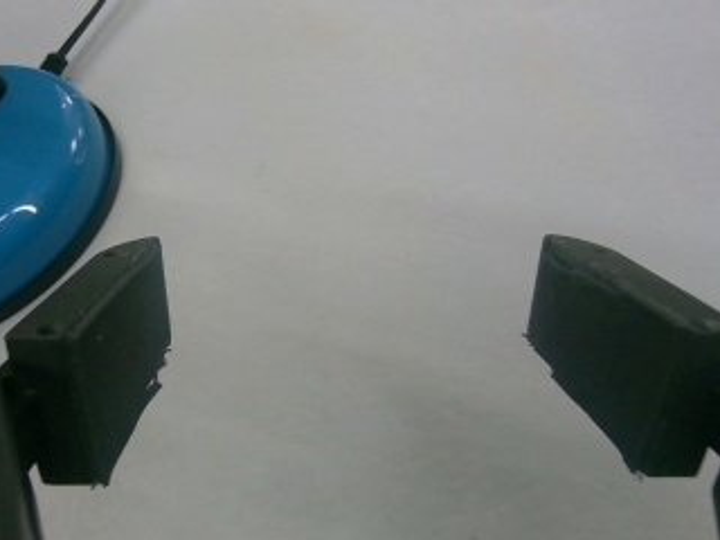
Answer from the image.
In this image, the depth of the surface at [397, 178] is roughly 0.187 meters.
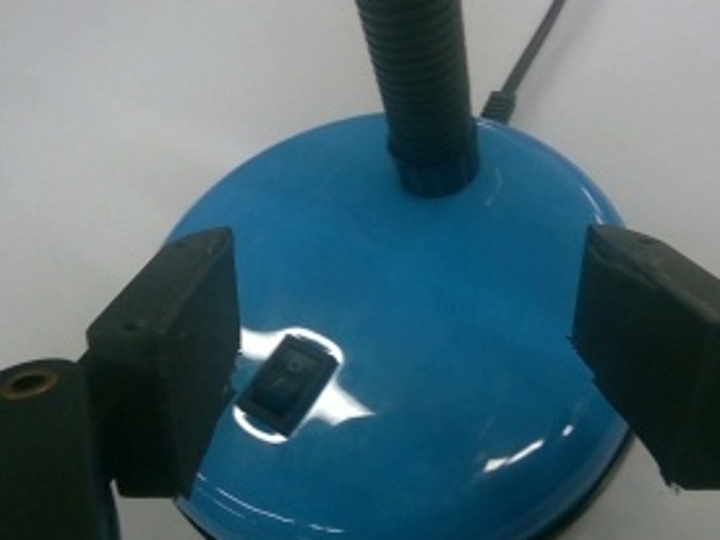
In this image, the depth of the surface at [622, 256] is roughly 0.089 meters.
